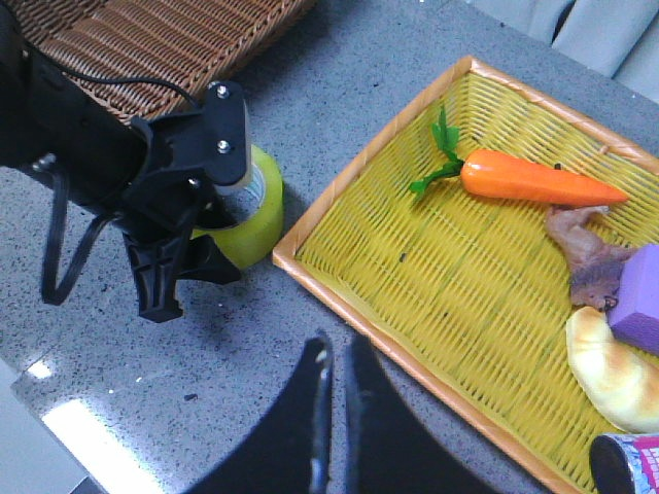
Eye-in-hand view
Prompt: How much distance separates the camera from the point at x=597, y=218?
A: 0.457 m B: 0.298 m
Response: A: 0.457 m

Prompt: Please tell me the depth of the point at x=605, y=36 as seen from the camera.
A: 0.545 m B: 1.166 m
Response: A: 0.545 m

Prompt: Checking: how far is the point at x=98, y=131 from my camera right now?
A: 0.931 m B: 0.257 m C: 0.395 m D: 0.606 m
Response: B: 0.257 m

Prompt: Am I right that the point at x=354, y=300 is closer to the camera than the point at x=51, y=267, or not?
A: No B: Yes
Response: A: No

